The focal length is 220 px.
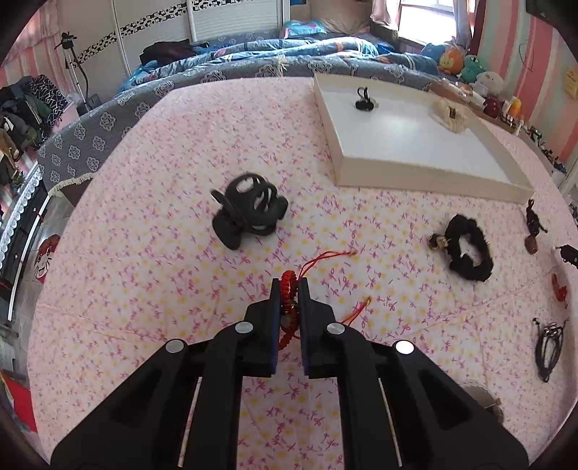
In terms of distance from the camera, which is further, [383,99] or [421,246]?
[383,99]

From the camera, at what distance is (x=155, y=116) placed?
305 millimetres

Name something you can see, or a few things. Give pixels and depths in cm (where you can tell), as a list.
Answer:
- white tray (426, 174): 17.5 cm
- black knotted charm (364, 99): 27.8 cm
- cream scrunchie (450, 116): 28.8 cm
- black scrunchie (470, 253)
- red braided bracelet (288, 289)

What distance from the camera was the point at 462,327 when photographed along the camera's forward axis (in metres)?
0.12

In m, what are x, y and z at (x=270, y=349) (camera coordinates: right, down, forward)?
(-0.006, 0.039, 0.066)

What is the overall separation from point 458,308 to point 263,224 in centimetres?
16.3

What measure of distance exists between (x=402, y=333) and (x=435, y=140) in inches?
10.89

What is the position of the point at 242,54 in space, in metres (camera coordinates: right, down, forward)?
(-0.281, -1.080, 1.038)

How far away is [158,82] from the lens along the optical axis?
0.57 metres

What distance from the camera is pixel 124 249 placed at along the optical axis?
0.523 ft

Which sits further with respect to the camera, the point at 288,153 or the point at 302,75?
the point at 302,75

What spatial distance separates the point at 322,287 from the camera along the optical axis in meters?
0.14

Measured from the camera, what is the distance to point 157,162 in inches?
8.88

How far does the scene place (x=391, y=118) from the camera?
280 mm

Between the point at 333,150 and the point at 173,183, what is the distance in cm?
16.2

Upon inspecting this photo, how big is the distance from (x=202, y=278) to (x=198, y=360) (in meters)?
0.09

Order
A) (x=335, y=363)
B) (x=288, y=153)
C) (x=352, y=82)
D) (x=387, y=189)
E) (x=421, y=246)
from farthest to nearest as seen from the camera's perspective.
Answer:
(x=352, y=82) → (x=288, y=153) → (x=387, y=189) → (x=421, y=246) → (x=335, y=363)

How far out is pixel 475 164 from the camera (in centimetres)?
23.4
